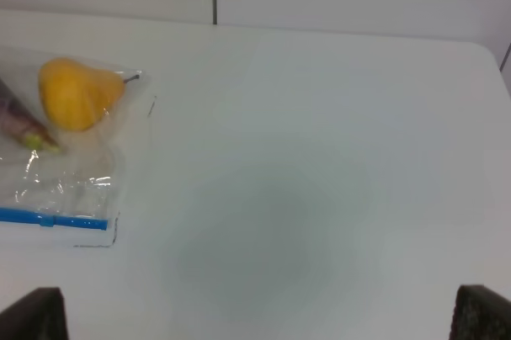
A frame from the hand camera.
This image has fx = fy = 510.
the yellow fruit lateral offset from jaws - left: 15 cm
